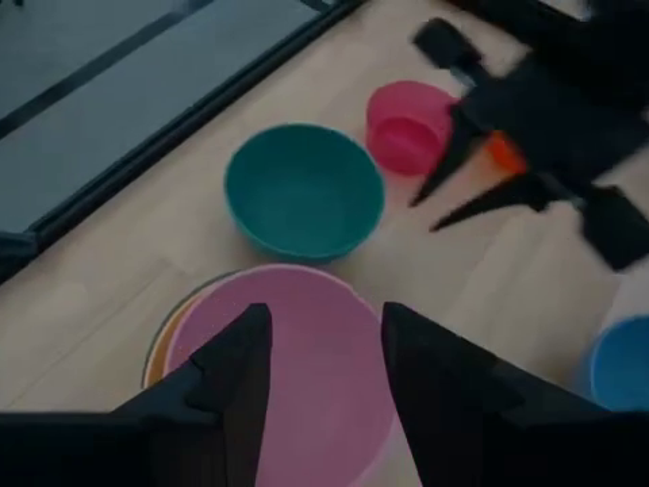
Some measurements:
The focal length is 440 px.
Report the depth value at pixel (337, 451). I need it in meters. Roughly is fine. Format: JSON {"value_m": 0.27}
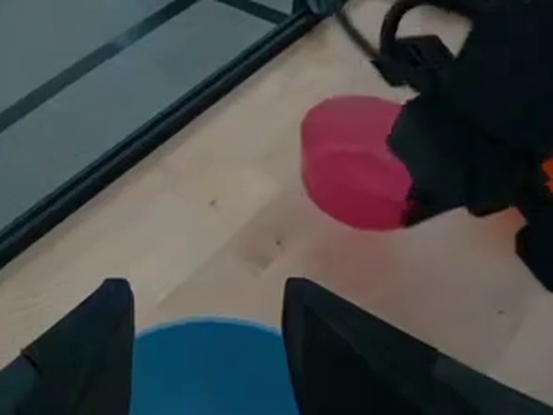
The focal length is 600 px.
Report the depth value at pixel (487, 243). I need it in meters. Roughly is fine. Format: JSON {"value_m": 0.53}
